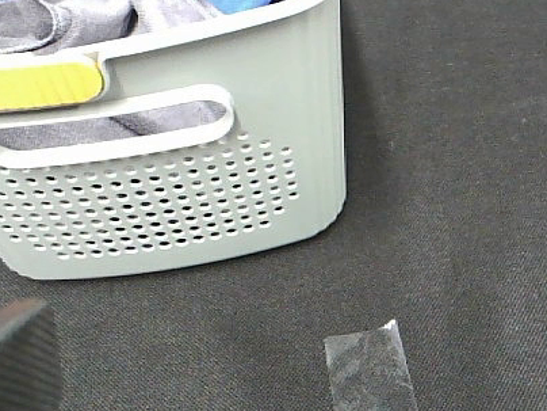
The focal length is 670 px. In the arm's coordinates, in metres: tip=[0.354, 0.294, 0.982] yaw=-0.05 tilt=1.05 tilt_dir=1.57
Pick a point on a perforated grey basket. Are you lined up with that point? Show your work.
Perforated grey basket: at (161, 202)
Where the gripper would land if it went straight down: below the picture
Offset right in the picture ~ -0.097 m
Offset up in the picture ~ 0.169 m
Picture right, in the arm's axes = (cos(yaw), sin(yaw)) = (cos(-0.05), sin(-0.05)) = (0.999, -0.050)
Picture up, in the arm's axes = (-sin(yaw), cos(yaw)) = (0.050, 0.999)
Move = offset right * picture right + offset up * picture up = -0.097 * (0.999, -0.050) + 0.169 * (0.050, 0.999) = (-0.088, 0.174) m
New position = tip + move = (0.354, 0.294) + (-0.088, 0.174) = (0.266, 0.468) m
Distance to move = sqrt((-0.088)**2 + 0.174**2) = 0.195 m
Lined up (within 0.02 m)? 0.195 >= 0.02, so no
